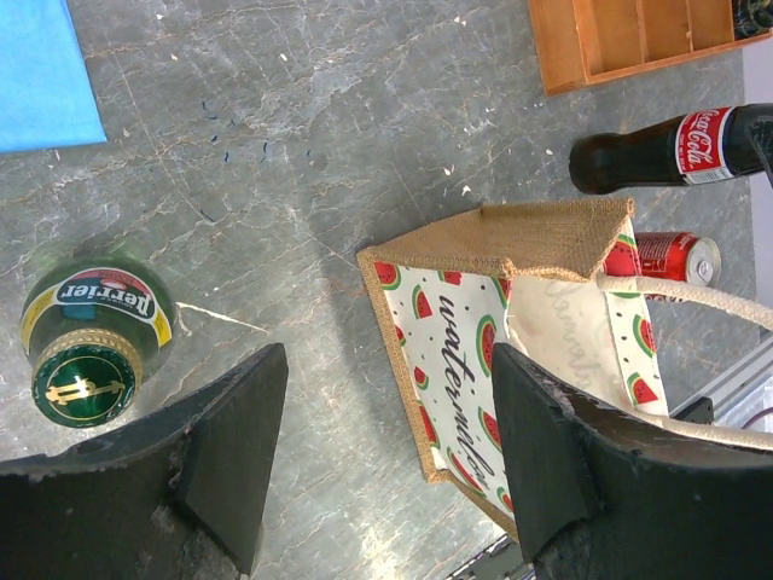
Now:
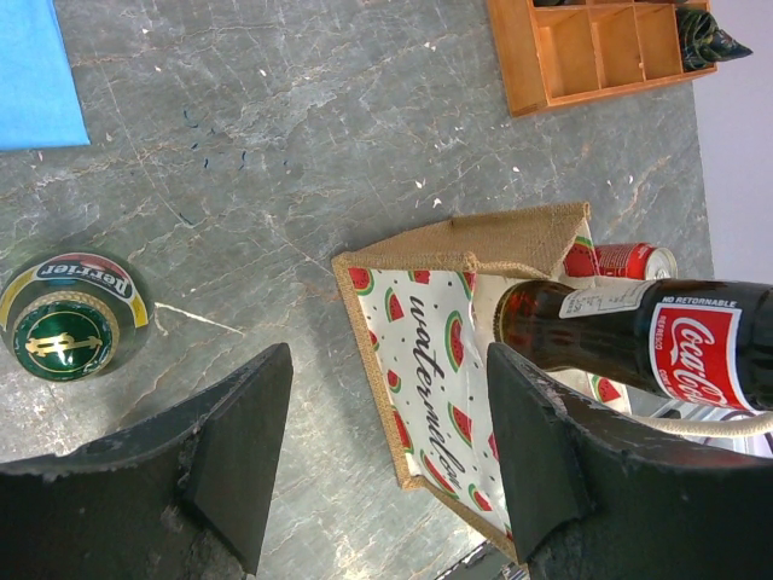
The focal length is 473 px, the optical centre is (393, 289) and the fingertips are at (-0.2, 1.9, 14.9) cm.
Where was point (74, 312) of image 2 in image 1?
[94, 356]
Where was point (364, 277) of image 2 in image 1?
[390, 272]
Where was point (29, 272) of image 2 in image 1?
[49, 292]
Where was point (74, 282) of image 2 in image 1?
[94, 312]
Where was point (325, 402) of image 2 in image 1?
[351, 399]
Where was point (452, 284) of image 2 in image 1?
[485, 288]
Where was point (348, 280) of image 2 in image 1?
[374, 275]
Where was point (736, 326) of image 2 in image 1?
out of view
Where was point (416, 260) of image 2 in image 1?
[447, 262]
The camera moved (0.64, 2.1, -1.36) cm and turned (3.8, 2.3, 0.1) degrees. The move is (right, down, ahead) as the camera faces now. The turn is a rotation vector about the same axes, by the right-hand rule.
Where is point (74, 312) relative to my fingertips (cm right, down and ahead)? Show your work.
Same point in image 1: (94, 356)
Lens distortion: small
Without the rotation = (94, 356) rotated by (-3.8, -2.3, -0.1) degrees = (63, 391)
Shift in y = 391 - 312 = 79 px
Pixels from centre = 391 - 289 = 102 px
Depth = (focal length · move down - pixels from centre · move ahead) / shift = (473 · 2.1 - 102 · (-1.36)) / 79 = (993.3 - (-138.72)) / 79 = 1132.02 / 79 = 14.3 cm
Right of the camera ≈ -9.8 cm
Down from the camera ≈ 0.7 cm
Offset = (right, down, depth) - fingertips = (-9.8, 0.7, 14.3) - (-0.2, 1.9, 14.9) = (-9.6, -1.2, -0.6) cm
If I closed now, would that point be between the fingertips? no
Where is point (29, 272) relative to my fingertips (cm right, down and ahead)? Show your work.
Same point in image 1: (49, 292)
Lens distortion: small
Without the rotation = (49, 292) rotated by (-3.8, -2.3, -0.1) degrees = (18, 325)
Shift in y = 325 - 272 = 53 px
Pixels from centre = 325 - 289 = 36 px
Depth = (focal length · move down - pixels from centre · move ahead) / shift = (473 · 2.1 - 36 · (-1.36)) / 53 = (993.3 - (-48.96)) / 53 = 1042.26 / 53 = 19.7 cm
Right of the camera ≈ -15.4 cm
Down from the camera ≈ -0.7 cm
Offset = (right, down, depth) - fingertips = (-15.4, -0.7, 19.7) - (-0.2, 1.9, 14.9) = (-15.2, -2.6, 4.8) cm
If I closed now, would that point be between the fingertips? no
